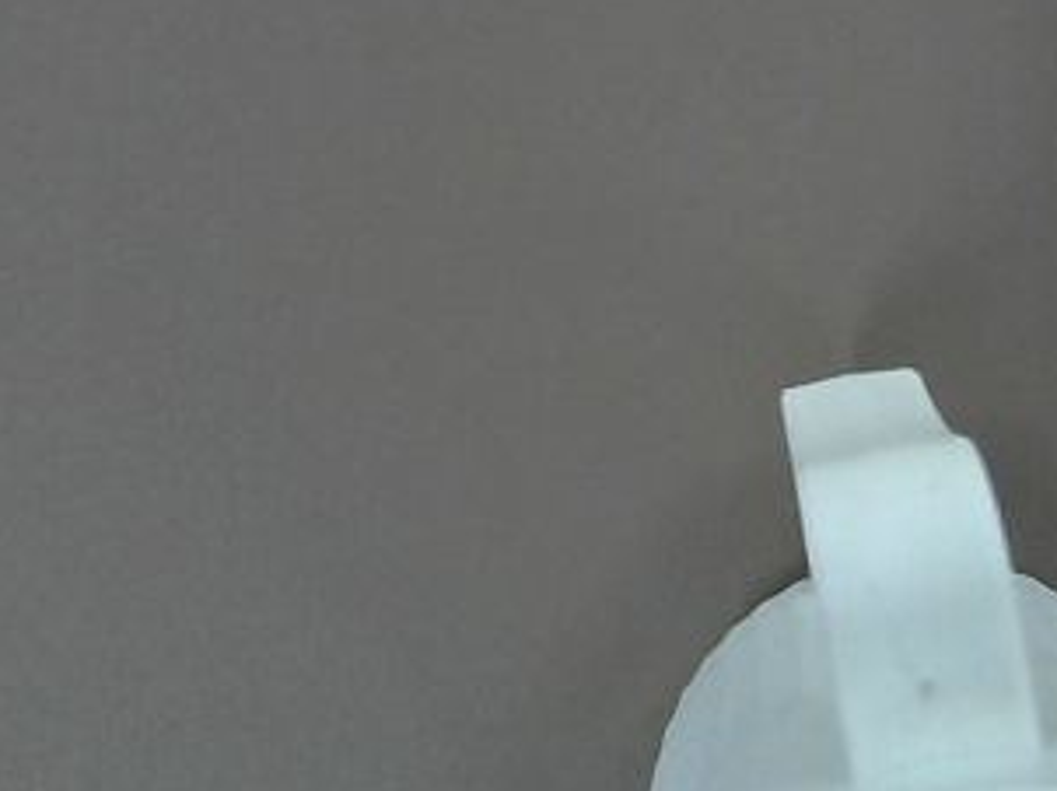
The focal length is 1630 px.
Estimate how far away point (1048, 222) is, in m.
0.23
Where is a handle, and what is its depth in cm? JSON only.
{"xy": [894, 495], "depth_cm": 15.5}
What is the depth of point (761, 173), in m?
0.24
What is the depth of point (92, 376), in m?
0.24
